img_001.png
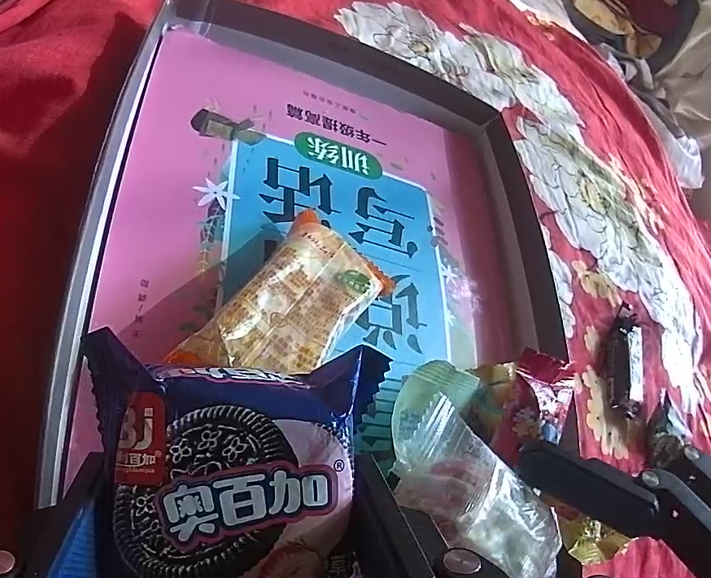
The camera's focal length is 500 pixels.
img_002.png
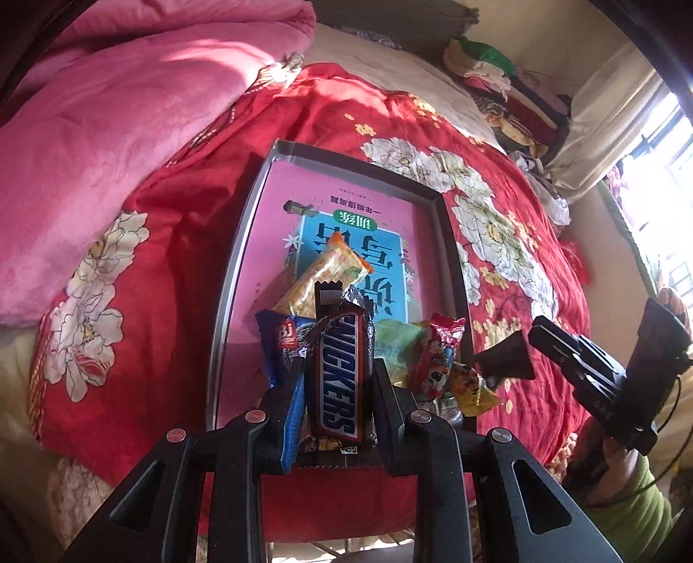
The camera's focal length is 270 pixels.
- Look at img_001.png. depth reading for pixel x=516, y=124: 15 inches
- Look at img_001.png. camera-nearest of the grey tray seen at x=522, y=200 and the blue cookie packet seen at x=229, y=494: The blue cookie packet
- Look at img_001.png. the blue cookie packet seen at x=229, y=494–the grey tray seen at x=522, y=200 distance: 10 inches
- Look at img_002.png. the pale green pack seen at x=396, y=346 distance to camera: 8 inches
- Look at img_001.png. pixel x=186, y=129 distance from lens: 9 inches
